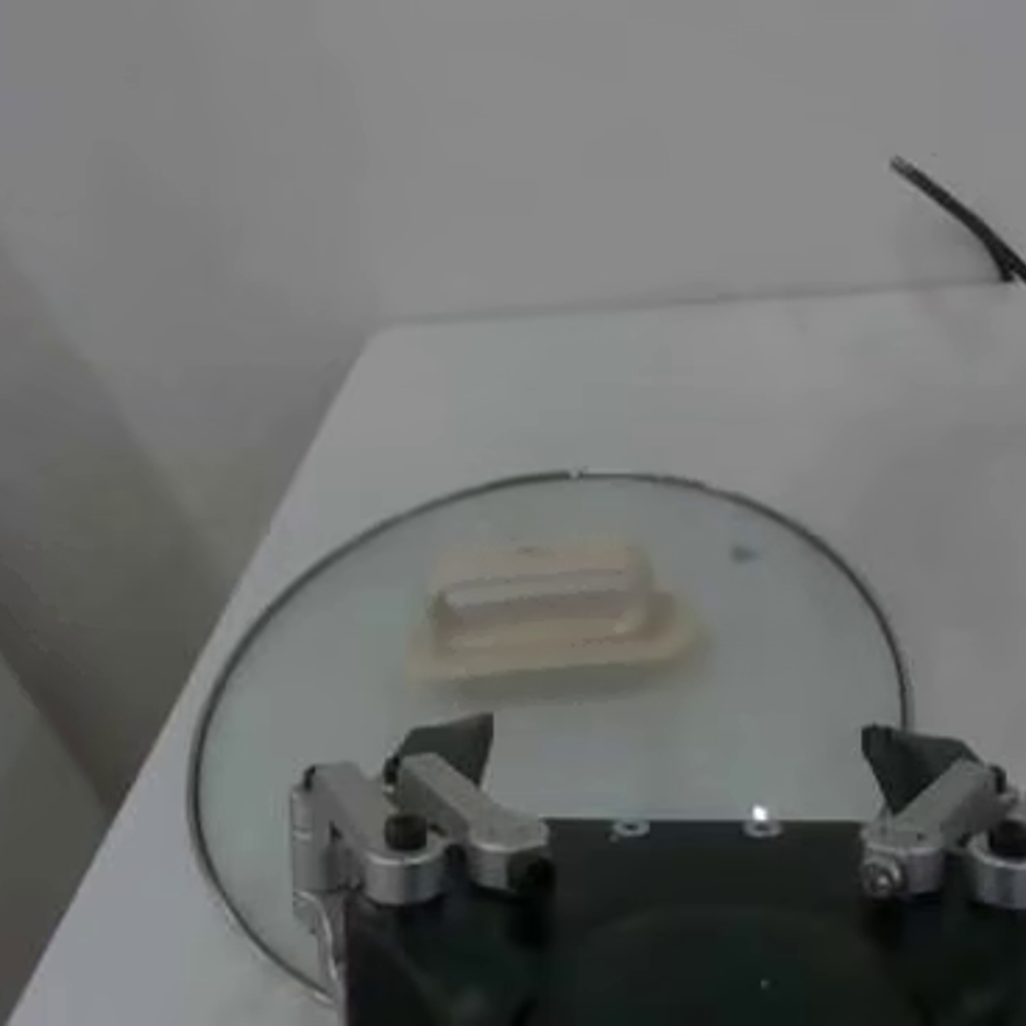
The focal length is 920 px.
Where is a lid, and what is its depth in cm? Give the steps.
Location: (698, 681)
Opposite edges: (190, 800), (866, 591)
Size in pixels = √((866 - 190)² + (800 - 591)²) = 708 px
Real size ≈ 28.8 cm
Depth = focal length · real size / size in pixels = 920 · 28.8 / 708 = 37.4 cm
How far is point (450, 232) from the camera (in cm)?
61.0
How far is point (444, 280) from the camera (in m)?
0.631
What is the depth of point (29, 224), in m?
0.601
